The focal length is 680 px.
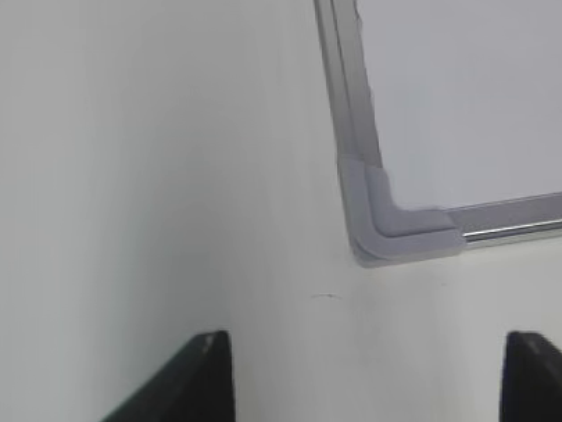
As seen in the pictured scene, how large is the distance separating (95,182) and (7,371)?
8.8 centimetres

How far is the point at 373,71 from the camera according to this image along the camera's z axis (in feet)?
1.04

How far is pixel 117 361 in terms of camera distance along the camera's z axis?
0.987 feet

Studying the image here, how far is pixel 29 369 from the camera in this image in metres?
0.30

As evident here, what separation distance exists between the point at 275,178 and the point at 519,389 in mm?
216

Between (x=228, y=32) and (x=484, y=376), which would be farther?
(x=228, y=32)

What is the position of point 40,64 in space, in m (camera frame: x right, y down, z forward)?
(-0.114, -0.070, 0.339)

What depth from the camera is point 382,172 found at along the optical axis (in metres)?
0.30

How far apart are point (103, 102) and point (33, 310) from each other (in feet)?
0.33

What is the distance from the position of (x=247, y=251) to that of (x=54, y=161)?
0.10 metres

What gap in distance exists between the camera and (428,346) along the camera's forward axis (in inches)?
11.24

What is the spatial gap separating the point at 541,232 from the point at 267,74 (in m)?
0.14

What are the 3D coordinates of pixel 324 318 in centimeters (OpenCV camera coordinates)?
(1.9, 4.6, 29.4)

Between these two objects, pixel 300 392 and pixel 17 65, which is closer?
pixel 300 392

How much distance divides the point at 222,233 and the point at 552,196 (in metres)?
0.15

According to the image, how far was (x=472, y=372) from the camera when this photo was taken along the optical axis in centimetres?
28.1

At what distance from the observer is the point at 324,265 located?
0.981ft

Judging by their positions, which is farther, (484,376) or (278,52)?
(278,52)

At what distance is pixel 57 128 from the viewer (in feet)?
1.08

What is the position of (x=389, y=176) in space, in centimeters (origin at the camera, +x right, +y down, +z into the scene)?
(4.8, -1.5, 30.3)

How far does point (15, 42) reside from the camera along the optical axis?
344 millimetres
